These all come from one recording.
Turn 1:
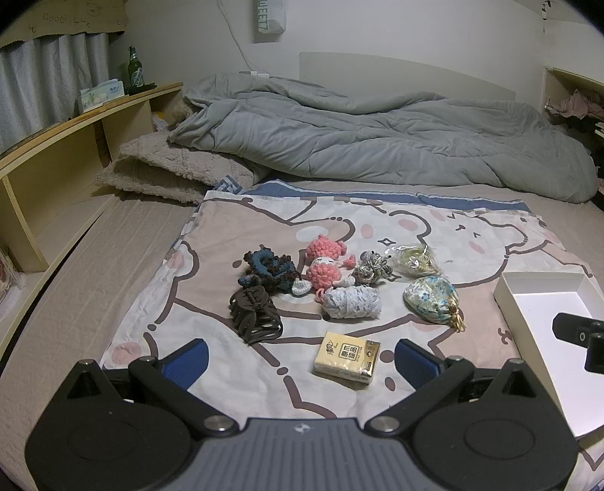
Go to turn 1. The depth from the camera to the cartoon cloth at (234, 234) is 565 millimeters.
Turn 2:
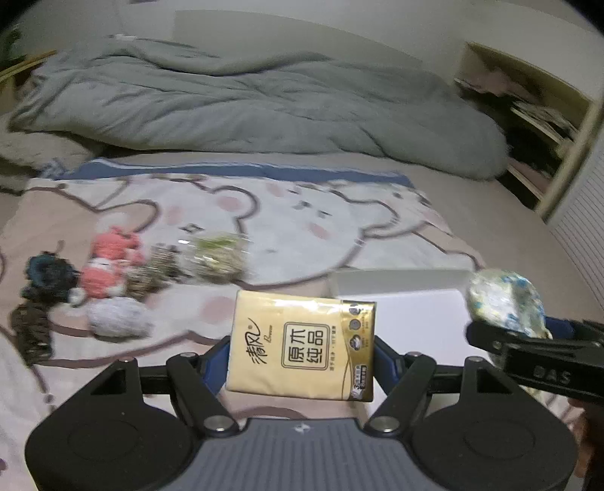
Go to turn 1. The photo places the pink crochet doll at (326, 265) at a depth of 436 millimeters.
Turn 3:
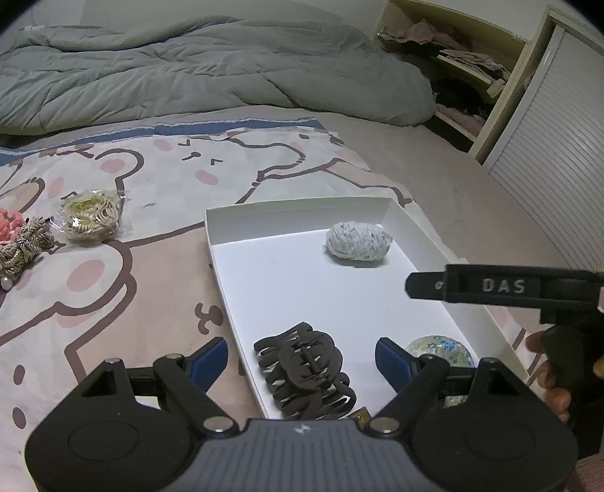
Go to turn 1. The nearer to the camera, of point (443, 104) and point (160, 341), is point (160, 341).
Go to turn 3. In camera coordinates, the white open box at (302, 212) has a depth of 344 millimeters.
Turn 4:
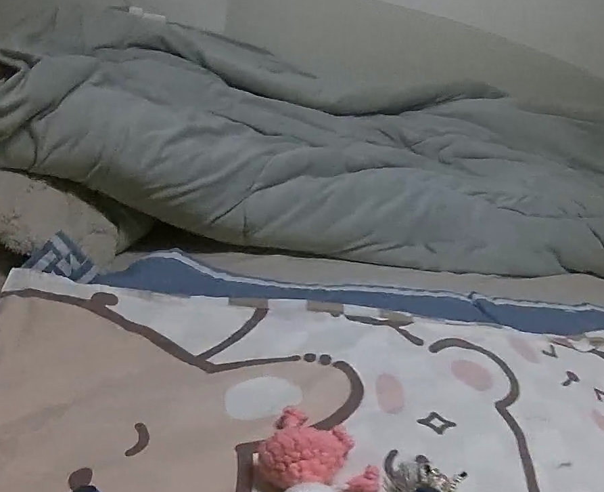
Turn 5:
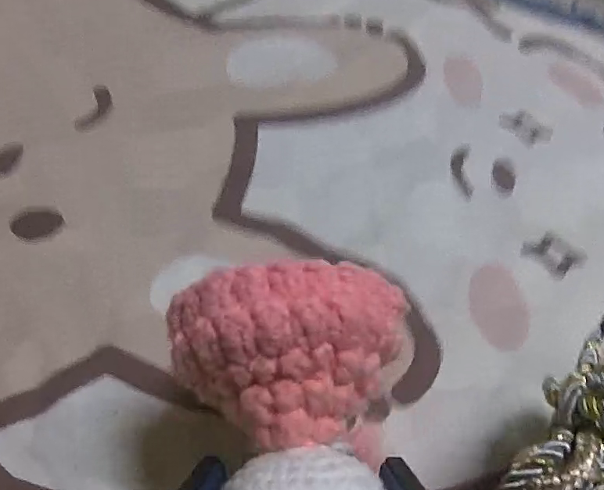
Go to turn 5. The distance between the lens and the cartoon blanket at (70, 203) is 251 millimeters.
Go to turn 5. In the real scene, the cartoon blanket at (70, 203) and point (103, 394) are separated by 97 millimeters, point to point.
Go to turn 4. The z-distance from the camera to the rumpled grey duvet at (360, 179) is 732 millimeters.
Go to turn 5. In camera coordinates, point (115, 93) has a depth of 302 millimeters.
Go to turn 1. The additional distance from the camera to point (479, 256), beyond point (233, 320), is 108 millimeters.
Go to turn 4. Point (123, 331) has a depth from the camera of 433 millimeters.
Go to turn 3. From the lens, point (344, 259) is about 349 millimeters away.
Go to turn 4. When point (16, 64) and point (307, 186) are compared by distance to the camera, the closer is point (16, 64).
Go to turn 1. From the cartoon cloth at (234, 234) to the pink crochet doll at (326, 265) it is 228 millimeters.
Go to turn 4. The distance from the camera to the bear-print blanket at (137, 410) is 369 millimeters.
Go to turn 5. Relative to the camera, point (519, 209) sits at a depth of 292 millimeters.
